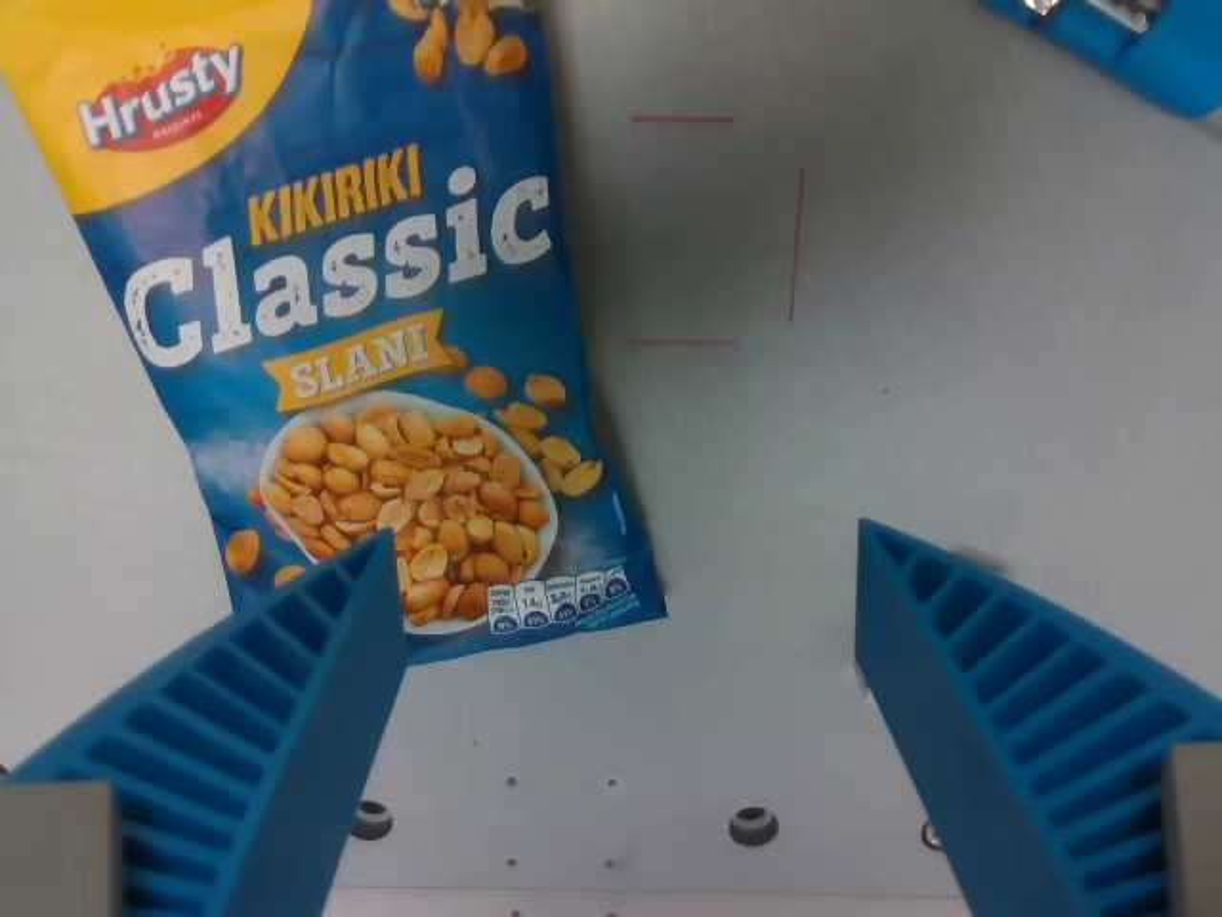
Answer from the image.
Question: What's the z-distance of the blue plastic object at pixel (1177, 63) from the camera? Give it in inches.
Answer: ~12.0 inches

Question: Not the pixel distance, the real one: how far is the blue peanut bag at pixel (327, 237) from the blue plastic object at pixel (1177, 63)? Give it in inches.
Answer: ~9.0 inches

